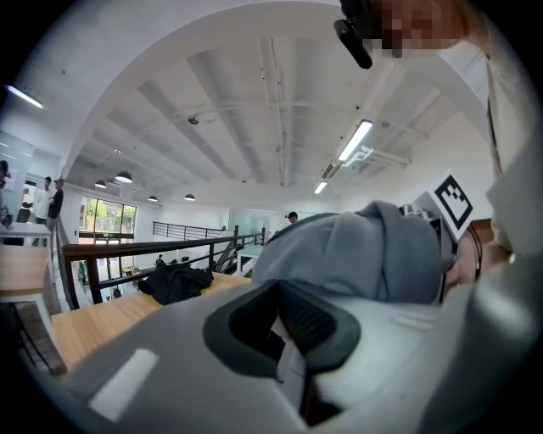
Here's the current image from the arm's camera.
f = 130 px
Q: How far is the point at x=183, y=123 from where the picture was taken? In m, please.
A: Maybe 2.564 metres.
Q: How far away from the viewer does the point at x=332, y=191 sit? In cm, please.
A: The camera is 559.4 centimetres from the point at x=332, y=191.
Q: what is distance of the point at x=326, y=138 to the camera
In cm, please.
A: That's 274.5 centimetres.
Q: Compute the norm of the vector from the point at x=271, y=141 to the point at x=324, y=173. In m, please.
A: Roughly 1.784 metres in a straight line.
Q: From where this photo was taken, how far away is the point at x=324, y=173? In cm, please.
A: Its depth is about 349.8 centimetres.
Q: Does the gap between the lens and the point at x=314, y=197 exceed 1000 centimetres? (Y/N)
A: N
